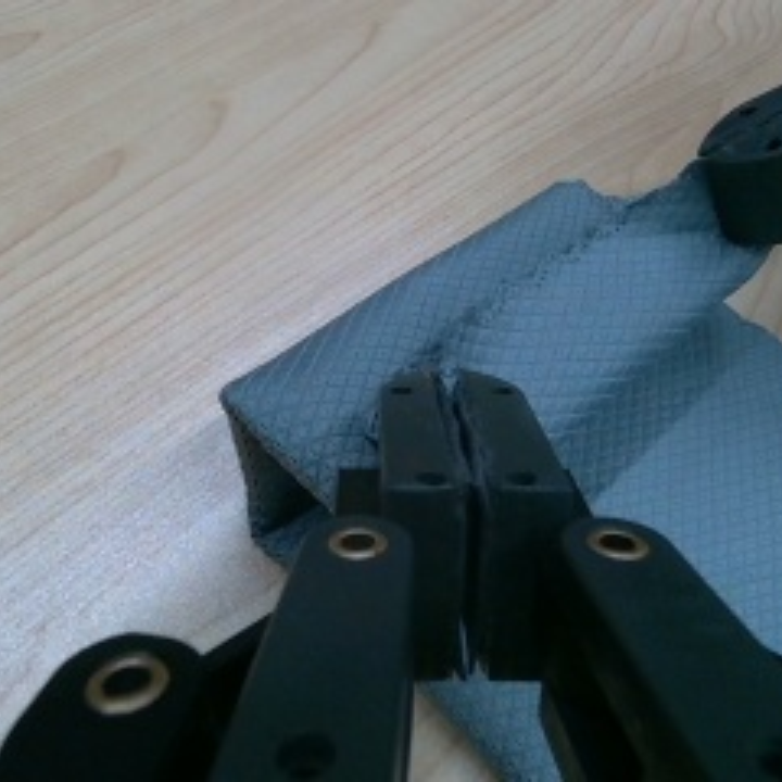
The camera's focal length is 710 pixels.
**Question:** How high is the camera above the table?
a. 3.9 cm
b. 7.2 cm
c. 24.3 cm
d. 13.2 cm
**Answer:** d

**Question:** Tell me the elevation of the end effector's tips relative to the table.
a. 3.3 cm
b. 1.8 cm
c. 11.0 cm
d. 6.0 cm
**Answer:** a

